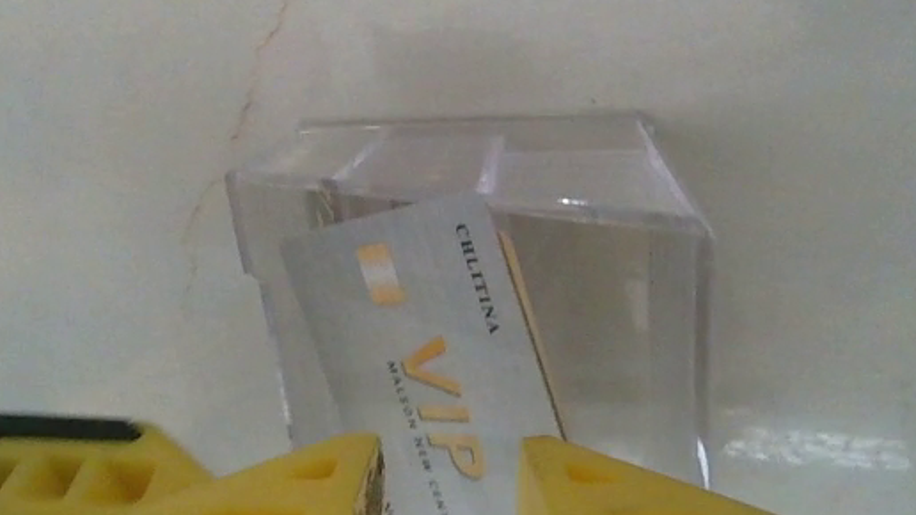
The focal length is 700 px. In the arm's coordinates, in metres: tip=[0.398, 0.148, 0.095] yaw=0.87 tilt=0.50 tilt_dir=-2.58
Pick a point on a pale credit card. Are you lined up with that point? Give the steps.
Pale credit card: at (405, 292)
Spot straight below the gripper: (509, 392)
Offset right in the picture ≈ -0.020 m
Offset up in the picture ≈ 0.013 m
Picture right, in the arm's axes = (cos(yaw), sin(yaw)) = (cos(0.87), sin(0.87)) = (0.645, 0.764)
Picture up, in the arm's axes = (-sin(yaw), cos(yaw)) = (-0.764, 0.645)
Move = offset right × picture right + offset up × picture up = -0.020 × (0.645, 0.764) + 0.013 × (-0.764, 0.645) = (-0.023, -0.007) m
New position = tip + move = (0.398, 0.148) + (-0.023, -0.007) = (0.375, 0.141) m
Length of the move = √((-0.023)² + (-0.007)²) = 0.024 m
Lined up (within 0.02 m)? 0.024 ≥ 0.02, so no
